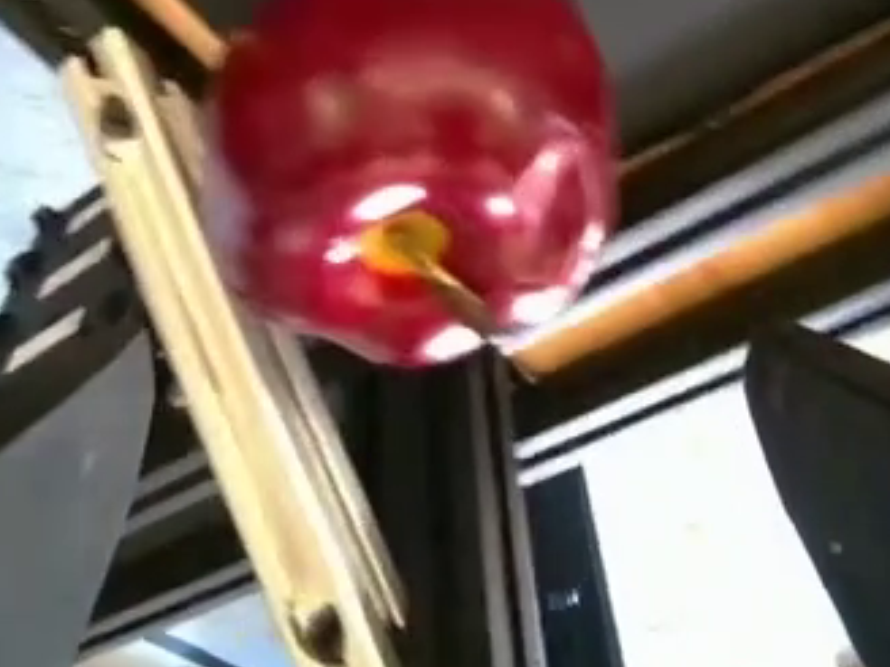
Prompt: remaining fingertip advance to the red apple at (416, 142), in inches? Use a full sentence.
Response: In the gripper's forward direction, the gap from the tips to the red apple at (416, 142) measures 0.8 inches.

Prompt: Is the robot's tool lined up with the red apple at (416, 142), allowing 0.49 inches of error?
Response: no

